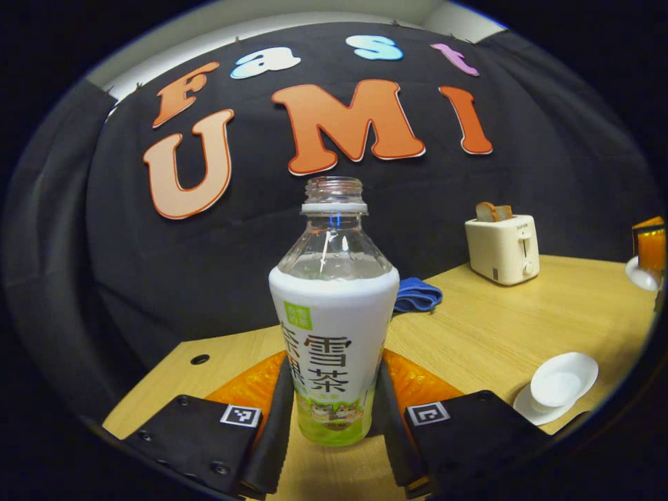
<question>Of pixel (366,255) and pixel (204,360), which has the smaller depth?</question>
<answer>pixel (366,255)</answer>
<question>Of pixel (188,370) and pixel (284,390), which has the smaller depth?</question>
<answer>pixel (284,390)</answer>
<question>Of the folded blue cloth at (416,295) and pixel (485,172), which has the smaller depth?</question>
<answer>folded blue cloth at (416,295)</answer>
<question>In this picture, how far from the camera is pixel (161,225) (mm)? Digits only.</question>
<answer>437</answer>
<question>what depth is pixel (340,90) at
[mm] Digits only.</question>
<answer>451</answer>
